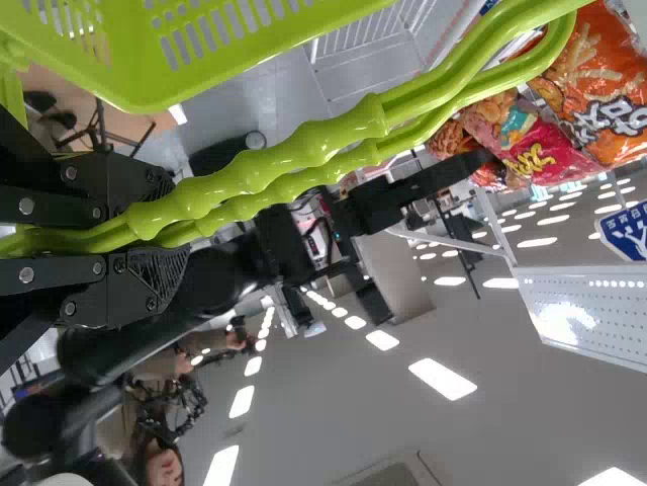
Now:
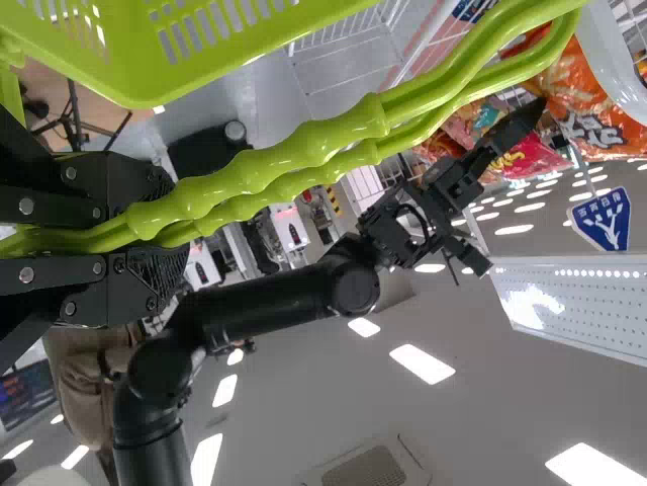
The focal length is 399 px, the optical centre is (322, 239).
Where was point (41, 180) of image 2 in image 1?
on the gripper
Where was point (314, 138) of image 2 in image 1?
moved
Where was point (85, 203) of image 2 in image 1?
on the gripper
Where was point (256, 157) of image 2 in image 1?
moved
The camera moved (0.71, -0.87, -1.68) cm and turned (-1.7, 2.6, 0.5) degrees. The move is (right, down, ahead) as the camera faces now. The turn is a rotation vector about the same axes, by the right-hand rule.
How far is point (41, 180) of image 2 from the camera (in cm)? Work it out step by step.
Same point in image 1: it moves with the camera, so can't triangulate
Depth ≈ 13.2 cm
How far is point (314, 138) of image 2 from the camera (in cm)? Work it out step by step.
Same point in image 1: it moved, so can't triangulate
Depth ≈ 13.3 cm
